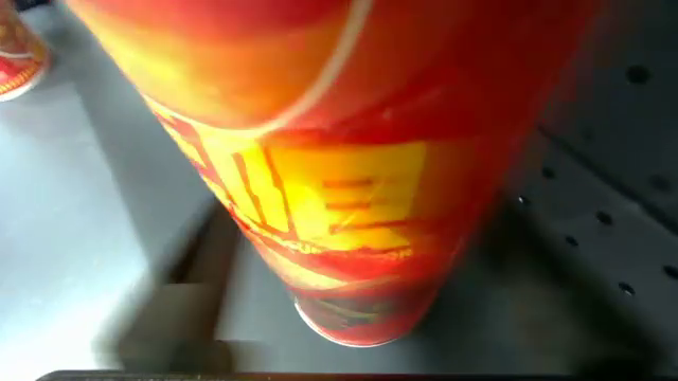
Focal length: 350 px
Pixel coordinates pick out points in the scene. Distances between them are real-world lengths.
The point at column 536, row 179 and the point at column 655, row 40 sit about 6.8 cm from each other.
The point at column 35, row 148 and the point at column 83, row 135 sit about 3.4 cm from each other.
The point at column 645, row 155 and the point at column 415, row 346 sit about 11.2 cm from each other.
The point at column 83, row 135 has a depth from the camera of 24.4 cm.
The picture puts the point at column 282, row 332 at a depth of 16.8 cm.
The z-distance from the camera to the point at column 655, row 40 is 8.7 cm.
